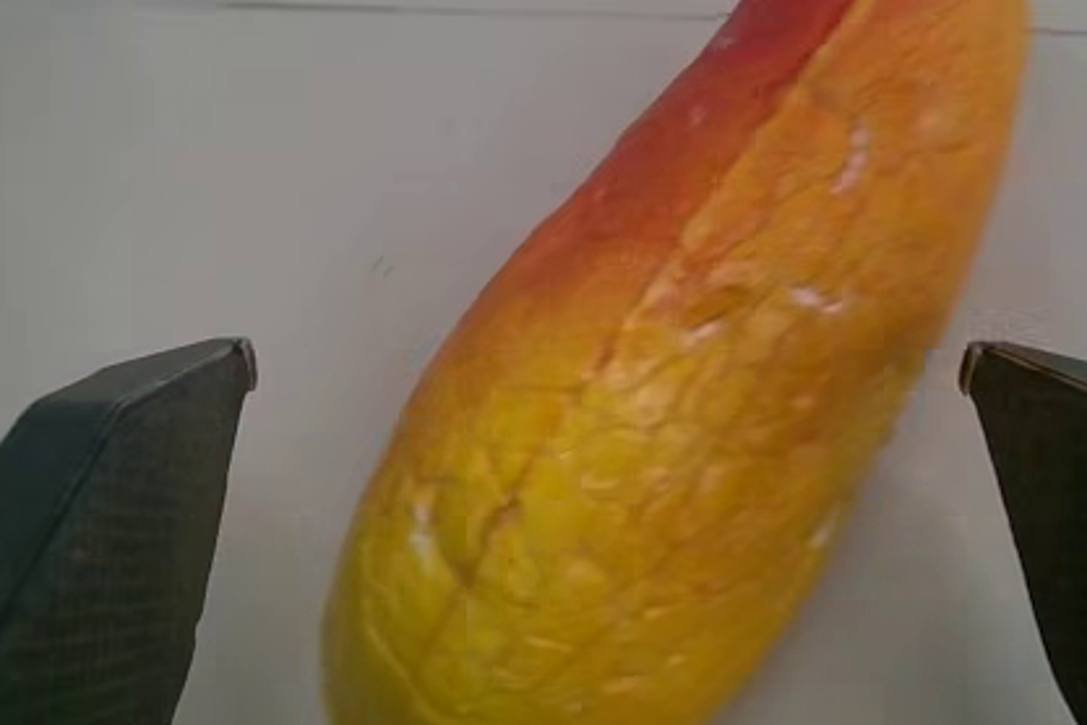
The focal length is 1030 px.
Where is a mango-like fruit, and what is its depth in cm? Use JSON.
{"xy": [697, 384], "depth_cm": 9.0}
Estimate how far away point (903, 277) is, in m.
0.101
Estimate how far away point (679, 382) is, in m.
0.090
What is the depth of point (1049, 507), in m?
0.084
